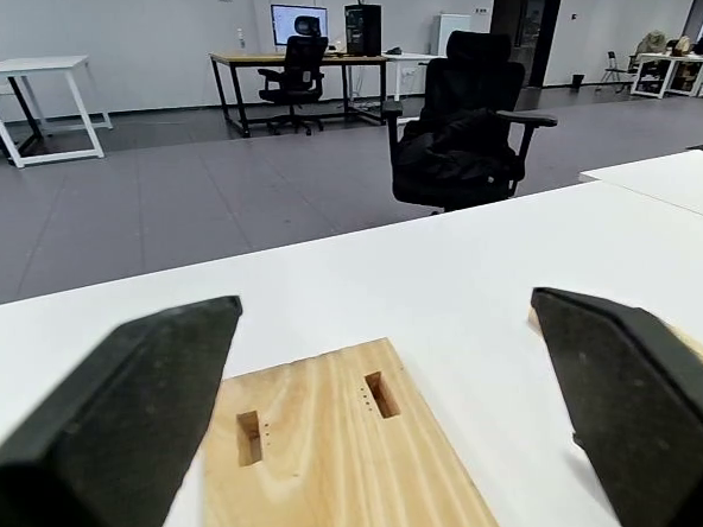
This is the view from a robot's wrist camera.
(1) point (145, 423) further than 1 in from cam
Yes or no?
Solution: yes
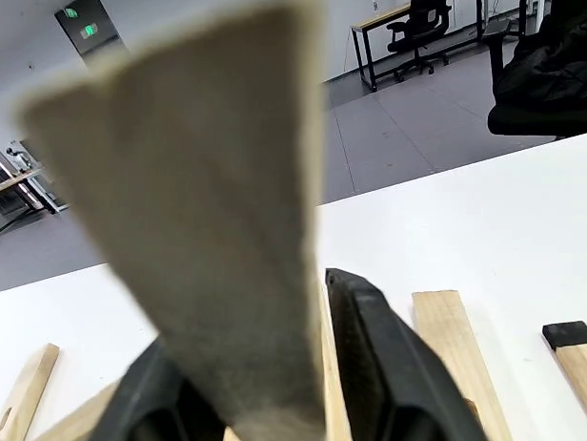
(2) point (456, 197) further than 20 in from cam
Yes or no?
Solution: no
